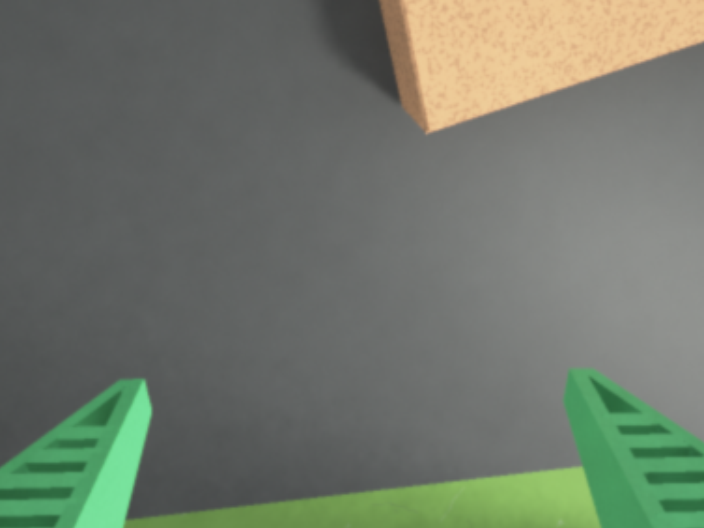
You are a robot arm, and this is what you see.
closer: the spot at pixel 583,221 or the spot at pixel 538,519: spot at pixel 583,221
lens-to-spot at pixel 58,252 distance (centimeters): 20
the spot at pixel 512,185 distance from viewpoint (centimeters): 22
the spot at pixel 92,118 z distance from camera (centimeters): 18
